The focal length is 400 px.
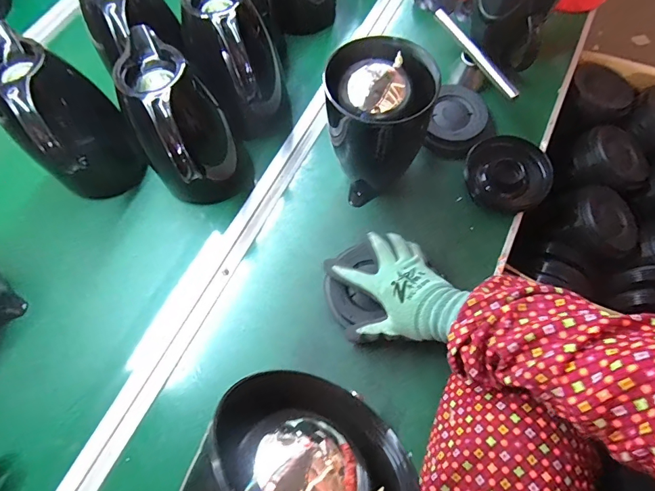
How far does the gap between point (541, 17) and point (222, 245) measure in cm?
59.1

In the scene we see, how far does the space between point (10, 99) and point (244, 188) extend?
288 mm

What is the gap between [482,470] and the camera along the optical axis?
363mm

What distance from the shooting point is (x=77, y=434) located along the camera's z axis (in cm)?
52.6

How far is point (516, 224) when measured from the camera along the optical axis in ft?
1.850

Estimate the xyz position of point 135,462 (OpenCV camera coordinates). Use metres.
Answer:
(-0.221, 0.252, 0.479)

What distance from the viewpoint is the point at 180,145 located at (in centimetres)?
44.8

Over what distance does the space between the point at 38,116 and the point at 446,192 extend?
52.3 cm

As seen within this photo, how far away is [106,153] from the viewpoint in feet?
1.947

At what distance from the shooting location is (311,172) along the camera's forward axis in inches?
24.55

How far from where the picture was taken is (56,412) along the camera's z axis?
1.720 ft

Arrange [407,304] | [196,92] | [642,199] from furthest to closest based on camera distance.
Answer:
[642,199]
[196,92]
[407,304]

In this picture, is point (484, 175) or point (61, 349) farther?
point (484, 175)

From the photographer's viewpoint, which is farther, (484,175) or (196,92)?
(484,175)

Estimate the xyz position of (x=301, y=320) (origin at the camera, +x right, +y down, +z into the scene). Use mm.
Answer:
(-34, 100, 541)

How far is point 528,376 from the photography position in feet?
1.053

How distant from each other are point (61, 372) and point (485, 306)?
0.525m

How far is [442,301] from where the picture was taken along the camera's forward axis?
43.5 cm

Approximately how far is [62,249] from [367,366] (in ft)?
1.464

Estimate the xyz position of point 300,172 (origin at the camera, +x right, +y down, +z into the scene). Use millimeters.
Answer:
(-41, -112, 625)

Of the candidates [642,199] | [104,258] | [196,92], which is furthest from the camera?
[642,199]

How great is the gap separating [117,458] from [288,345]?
23.0cm
